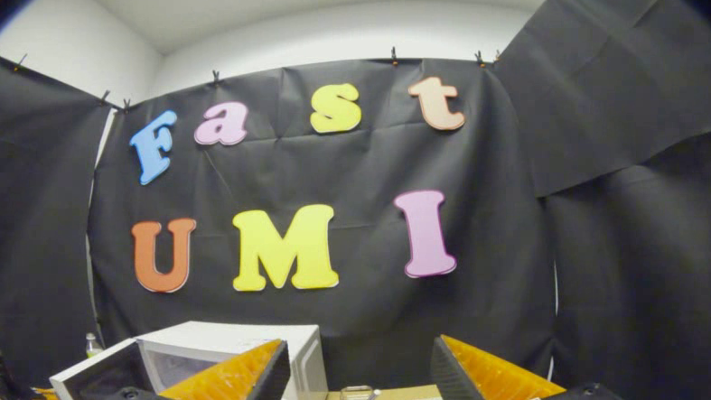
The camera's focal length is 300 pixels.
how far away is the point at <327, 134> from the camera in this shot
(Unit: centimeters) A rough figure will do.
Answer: 102 cm
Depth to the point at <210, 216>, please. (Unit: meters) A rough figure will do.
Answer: 0.96 m
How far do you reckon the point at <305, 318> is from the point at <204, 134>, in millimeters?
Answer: 883 mm
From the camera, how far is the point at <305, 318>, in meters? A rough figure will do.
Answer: 0.85 m
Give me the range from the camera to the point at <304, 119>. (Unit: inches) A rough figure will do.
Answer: 41 in
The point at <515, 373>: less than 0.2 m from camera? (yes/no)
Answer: yes
